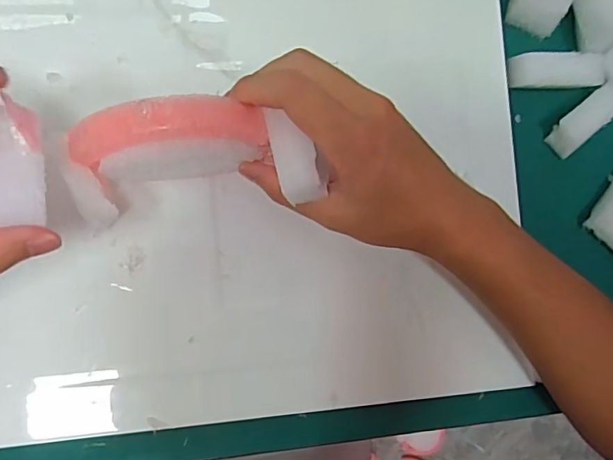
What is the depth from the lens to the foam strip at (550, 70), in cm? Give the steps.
Opposite edges: (507, 70), (604, 70)
True span parallel to the image plane ~ 6.7 cm
Apparent span = 604 - 507 = 97 px
Focal length ~ 520 px
Distance = focal length * true span / apparent span = 520 * 6.7 / 97 = 35.9 cm
